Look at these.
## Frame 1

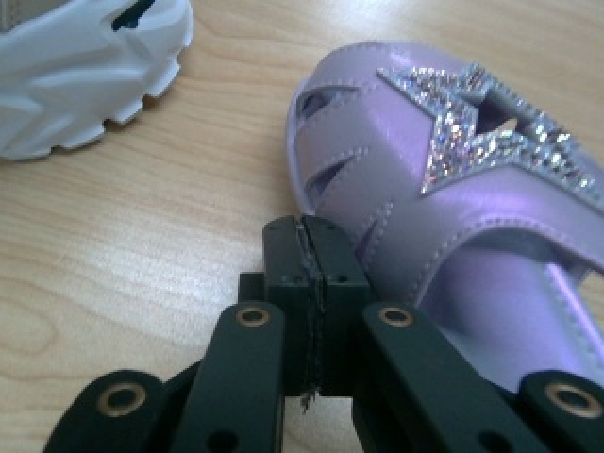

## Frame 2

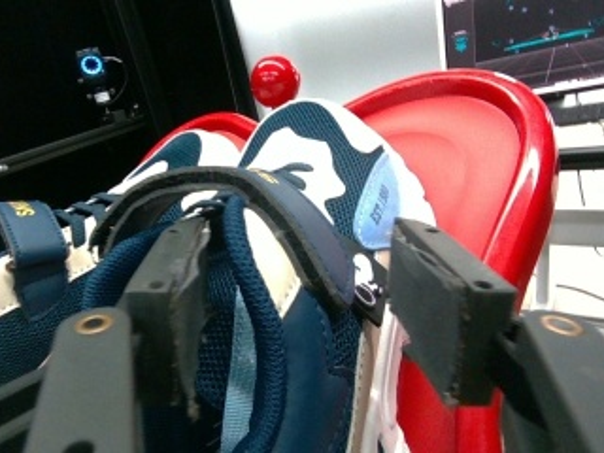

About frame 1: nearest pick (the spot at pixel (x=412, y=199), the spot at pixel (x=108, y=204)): the spot at pixel (x=412, y=199)
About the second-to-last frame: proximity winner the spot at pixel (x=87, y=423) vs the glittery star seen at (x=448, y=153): the spot at pixel (x=87, y=423)
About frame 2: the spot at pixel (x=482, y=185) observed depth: 0.18 meters
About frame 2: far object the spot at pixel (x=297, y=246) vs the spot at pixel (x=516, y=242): the spot at pixel (x=516, y=242)
